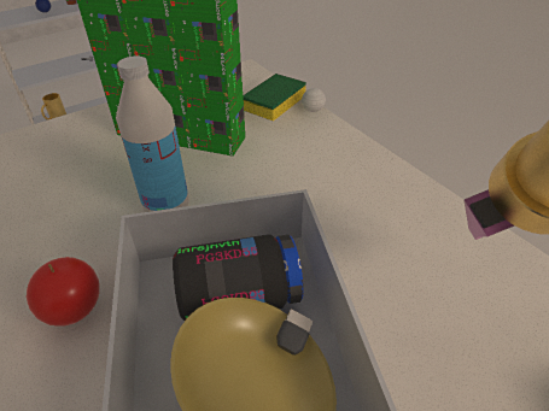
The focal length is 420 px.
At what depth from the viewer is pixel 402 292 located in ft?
1.490

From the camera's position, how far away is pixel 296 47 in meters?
2.454

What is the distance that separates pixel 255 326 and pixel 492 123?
5.851 feet

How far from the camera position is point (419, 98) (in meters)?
1.997

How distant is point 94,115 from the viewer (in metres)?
0.723

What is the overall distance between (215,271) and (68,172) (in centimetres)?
35.5

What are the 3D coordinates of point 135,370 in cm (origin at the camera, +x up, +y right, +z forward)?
(-15.3, -12.9, 38.5)

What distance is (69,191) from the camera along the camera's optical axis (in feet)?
1.882

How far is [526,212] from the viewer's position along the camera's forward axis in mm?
282

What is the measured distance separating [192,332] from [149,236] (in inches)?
5.81

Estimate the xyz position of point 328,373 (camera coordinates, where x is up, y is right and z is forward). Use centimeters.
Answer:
(-14.0, 4.5, 36.2)

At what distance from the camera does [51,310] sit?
38.2 cm

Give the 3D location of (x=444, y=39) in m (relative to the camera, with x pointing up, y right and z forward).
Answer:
(0.976, 0.990, 2.492)

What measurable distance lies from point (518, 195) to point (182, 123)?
0.460 m

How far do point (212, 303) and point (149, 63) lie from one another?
0.363 metres

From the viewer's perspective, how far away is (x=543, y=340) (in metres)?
0.417

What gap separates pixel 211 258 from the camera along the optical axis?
0.388 m
